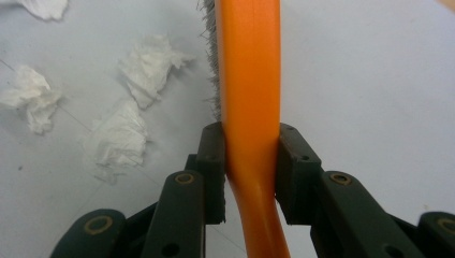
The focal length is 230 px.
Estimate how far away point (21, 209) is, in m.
0.155
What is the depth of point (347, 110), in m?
0.199
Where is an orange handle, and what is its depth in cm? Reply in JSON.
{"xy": [247, 17], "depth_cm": 7.8}
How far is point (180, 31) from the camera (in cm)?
19.3
